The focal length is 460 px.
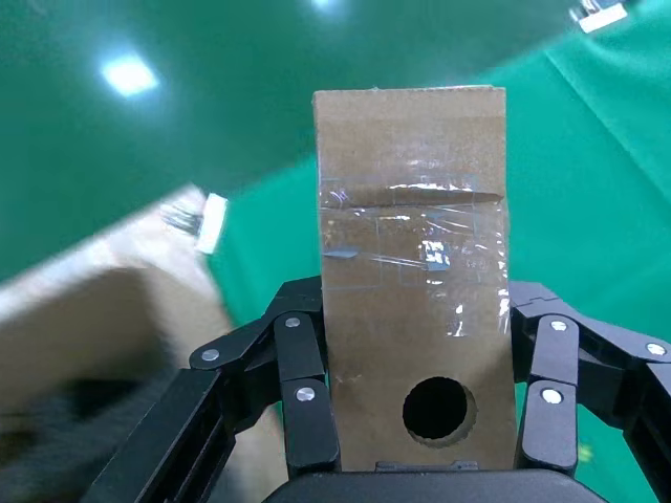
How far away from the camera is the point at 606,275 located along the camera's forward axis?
0.509 meters

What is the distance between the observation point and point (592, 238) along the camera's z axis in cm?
52.0

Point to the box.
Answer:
(411, 272)

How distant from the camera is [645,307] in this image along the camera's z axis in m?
0.499

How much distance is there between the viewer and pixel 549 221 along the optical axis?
1.727ft

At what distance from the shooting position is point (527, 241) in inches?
20.56

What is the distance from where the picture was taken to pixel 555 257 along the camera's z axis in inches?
20.35
